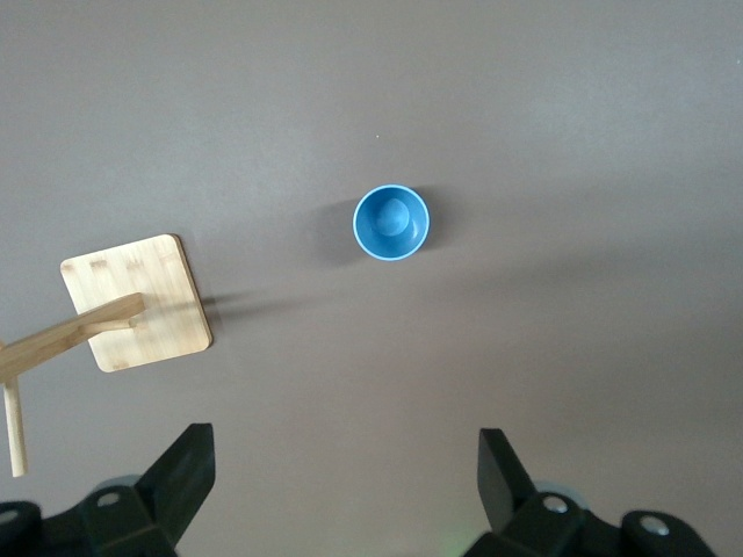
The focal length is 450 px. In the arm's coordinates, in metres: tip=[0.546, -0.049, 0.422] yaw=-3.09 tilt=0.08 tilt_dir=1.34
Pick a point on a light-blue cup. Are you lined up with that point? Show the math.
Light-blue cup: at (390, 217)
Where the gripper would land: (374, 276)
Offset right in the image ≈ 0.022 m
Offset up in the image ≈ 0.076 m
Image right, in the arm's axes = (cos(yaw), sin(yaw)) = (cos(-3.09), sin(-3.09)) = (-0.999, -0.052)
Image up, in the arm's axes = (-sin(yaw), cos(yaw)) = (0.052, -0.999)
Move = offset right × image right + offset up × image up = 0.022 × (-0.999, -0.052) + 0.076 × (0.052, -0.999) = (-0.018, -0.077) m
Goal = tip + move = (0.546, -0.049) + (-0.018, -0.077) = (0.528, -0.126) m
Distance to move = √((-0.018)² + (-0.077)²) = 0.079 m
Lined up (within 0.02 m)? 0.079 ≥ 0.02, so no
